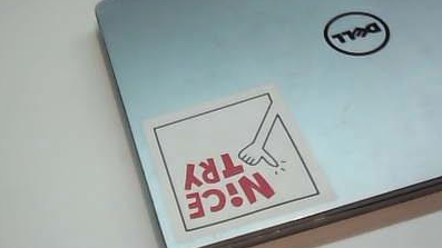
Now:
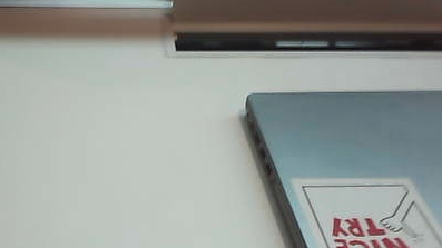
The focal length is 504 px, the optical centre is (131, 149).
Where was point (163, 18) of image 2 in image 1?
out of view
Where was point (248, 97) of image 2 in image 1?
[96, 9]
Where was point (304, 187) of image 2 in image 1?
[155, 129]
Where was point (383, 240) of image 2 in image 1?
[240, 181]
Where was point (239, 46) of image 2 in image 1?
out of view
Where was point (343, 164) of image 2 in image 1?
[201, 81]
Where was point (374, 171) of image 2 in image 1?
[235, 82]
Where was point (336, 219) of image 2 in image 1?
[190, 166]
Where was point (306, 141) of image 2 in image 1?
[160, 59]
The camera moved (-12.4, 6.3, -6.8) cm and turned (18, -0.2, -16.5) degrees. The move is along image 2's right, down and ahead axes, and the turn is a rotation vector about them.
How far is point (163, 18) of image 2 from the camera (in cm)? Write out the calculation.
Match in image 1: out of view, so can't triangulate
Depth ≈ 69.0 cm
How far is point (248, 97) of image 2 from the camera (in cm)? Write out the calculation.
Match in image 1: (96, 9)
Lens distortion: small
Without the rotation = (96, 9) rotated by (-18, 0.2, 16.5) degrees = (116, 165)
Parallax in x = 116 − 248 = -132 px
Pixels from centre = 116 − 131 = -15 px
Depth = (focal length × move right − pixels from centre × move ahead) / parallax = (504 × (-12.4) − (-15) × (-6.8)) / (-132) = (-6249.6 − 102) / (-132) = -6351.6 / (-132) = 48.1 cm
